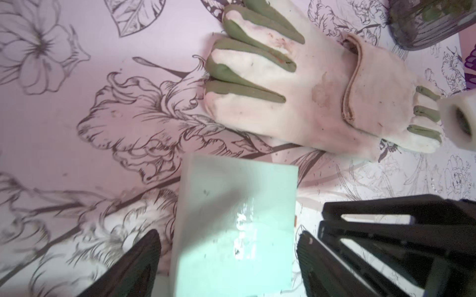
Operator: Is the white work glove seen at column 288, row 71 beyond where the jaws end up after a 3.3 inches advance along their pointing direction? Yes or no?
Robot: Yes.
Operator: What two moves in the plane perpendicular to the gripper's axis would put the TCP in line with the white work glove seen at column 288, row 71? Round it.
Robot: 2 inches right, 3 inches up.
